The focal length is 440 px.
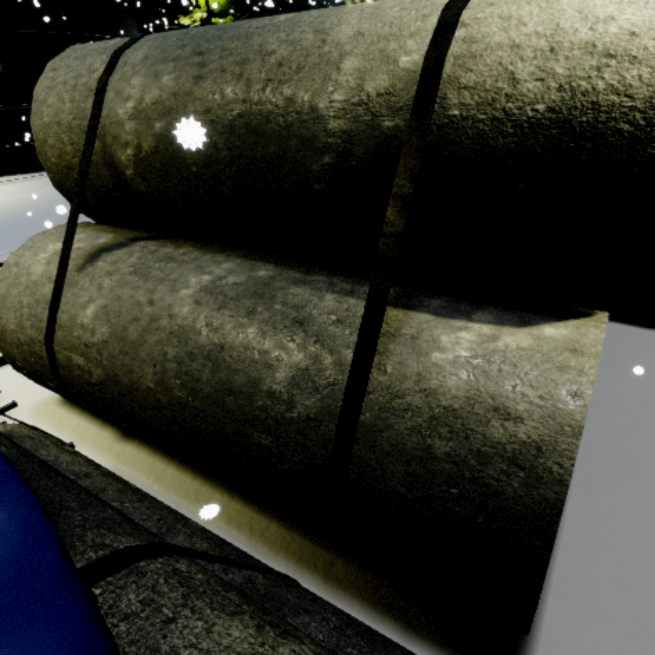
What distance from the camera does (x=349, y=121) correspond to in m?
2.78

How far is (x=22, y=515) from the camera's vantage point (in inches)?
60.0

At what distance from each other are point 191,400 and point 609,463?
12.4 feet

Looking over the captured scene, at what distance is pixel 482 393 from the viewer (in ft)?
7.45

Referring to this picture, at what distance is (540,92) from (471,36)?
1.81 feet

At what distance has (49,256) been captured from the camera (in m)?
4.55

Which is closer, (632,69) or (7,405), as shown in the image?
(632,69)

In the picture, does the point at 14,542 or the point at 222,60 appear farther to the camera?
the point at 222,60

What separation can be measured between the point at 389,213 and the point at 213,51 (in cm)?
215

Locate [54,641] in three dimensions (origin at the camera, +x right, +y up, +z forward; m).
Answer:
(-0.66, -0.77, 1.10)

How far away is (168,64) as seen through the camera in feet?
12.2

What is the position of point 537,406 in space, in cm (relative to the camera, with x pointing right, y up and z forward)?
(104, -39, 214)

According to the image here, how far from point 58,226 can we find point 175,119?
2.38 meters

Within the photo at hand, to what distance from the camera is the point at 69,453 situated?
3.49 metres

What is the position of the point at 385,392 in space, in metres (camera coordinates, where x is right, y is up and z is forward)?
(0.34, -0.37, 2.50)

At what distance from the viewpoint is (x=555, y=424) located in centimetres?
208

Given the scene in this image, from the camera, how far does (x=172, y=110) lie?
3.62 metres

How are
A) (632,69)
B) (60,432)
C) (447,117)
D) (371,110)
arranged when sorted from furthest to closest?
(60,432) > (371,110) > (447,117) > (632,69)

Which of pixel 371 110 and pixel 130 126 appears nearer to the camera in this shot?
pixel 371 110

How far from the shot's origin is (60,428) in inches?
198

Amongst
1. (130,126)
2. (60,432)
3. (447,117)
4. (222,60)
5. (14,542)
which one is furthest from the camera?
(60,432)

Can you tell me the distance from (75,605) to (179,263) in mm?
2993

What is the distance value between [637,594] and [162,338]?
386 centimetres
